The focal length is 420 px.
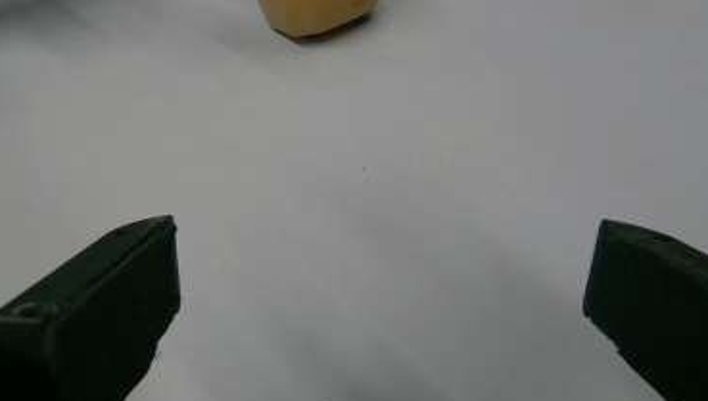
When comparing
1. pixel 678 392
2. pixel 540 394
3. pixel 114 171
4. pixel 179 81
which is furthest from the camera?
pixel 179 81

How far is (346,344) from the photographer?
0.152 m

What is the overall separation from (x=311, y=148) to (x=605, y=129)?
5.73 inches

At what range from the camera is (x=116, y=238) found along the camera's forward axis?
0.077 metres

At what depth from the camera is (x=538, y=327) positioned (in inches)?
5.87

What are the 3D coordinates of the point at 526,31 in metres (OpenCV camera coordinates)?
(0.111, -0.108, 0.270)

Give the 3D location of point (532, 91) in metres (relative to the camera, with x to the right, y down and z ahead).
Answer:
(0.097, -0.060, 0.231)

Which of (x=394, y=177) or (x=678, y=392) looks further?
(x=394, y=177)

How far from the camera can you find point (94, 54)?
0.308 meters

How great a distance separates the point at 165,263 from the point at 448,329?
0.105 m

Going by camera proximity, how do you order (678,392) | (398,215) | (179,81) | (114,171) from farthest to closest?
(179,81), (114,171), (398,215), (678,392)

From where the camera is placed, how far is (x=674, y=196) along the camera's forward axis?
0.584 ft

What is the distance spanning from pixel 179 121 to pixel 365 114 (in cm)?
11.1

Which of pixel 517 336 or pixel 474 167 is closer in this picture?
pixel 517 336

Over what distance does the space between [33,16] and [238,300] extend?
380 mm

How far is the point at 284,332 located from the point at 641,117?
198 mm

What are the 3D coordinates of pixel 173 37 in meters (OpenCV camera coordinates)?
(-0.138, -0.125, 0.313)

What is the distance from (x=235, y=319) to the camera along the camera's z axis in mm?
162

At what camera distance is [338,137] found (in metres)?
0.223

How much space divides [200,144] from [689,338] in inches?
8.68

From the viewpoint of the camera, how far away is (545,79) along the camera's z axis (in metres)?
0.236

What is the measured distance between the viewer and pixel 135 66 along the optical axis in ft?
0.956

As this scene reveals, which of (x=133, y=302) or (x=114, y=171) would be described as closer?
(x=133, y=302)
